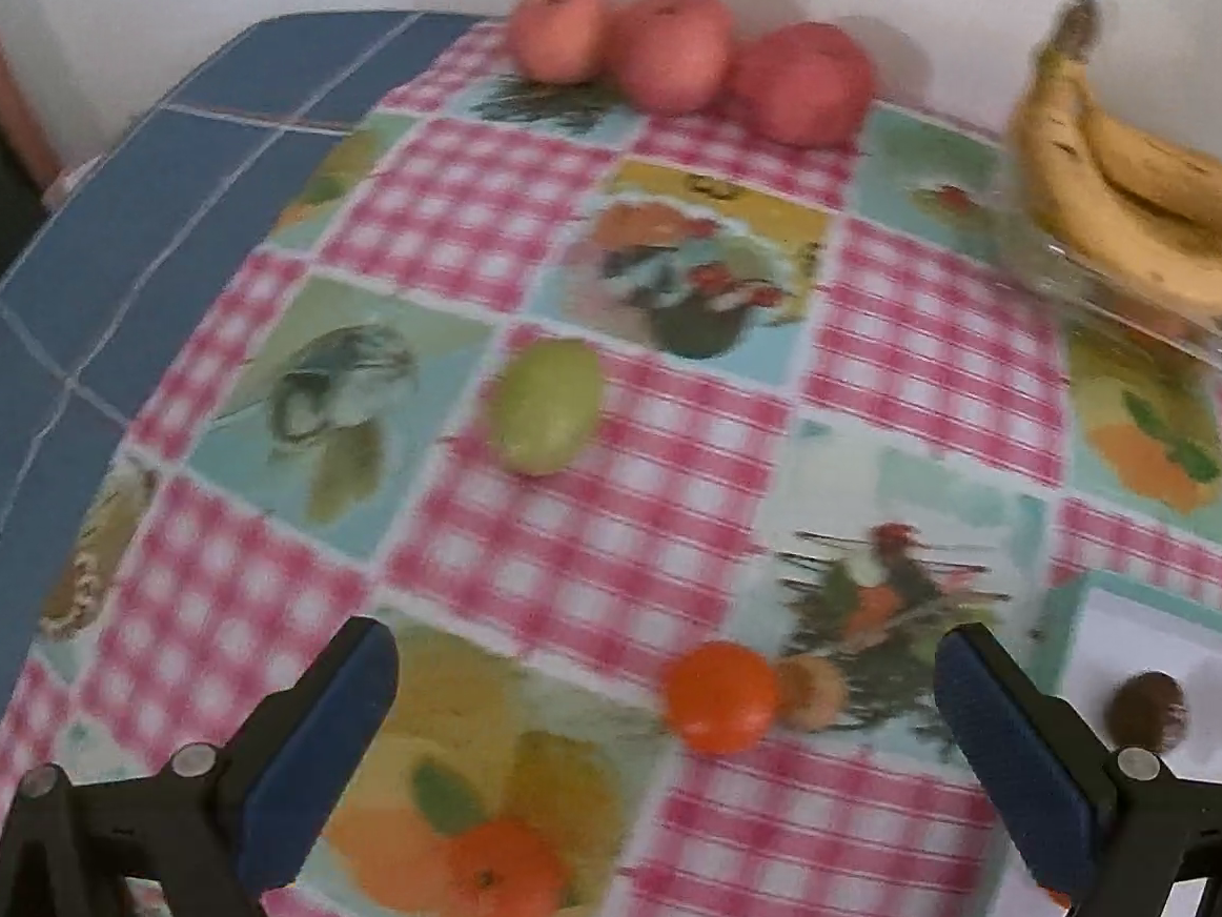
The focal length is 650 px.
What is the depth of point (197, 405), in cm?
24.7
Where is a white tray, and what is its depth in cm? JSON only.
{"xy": [1096, 625], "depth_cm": 20.8}
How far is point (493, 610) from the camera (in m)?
0.214
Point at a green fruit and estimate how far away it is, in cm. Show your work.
Pixel: (546, 402)
Opposite edges: (546, 339), (546, 474)
Span in pixels = 474 - 339 = 135 px
Real span ~ 4.7 cm
Depth = focal length * real span / span in pixels = 650 * 4.7 / 135 = 22.6 cm
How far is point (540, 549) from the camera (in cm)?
22.5
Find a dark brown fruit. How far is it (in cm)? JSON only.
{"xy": [1148, 711], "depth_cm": 16.7}
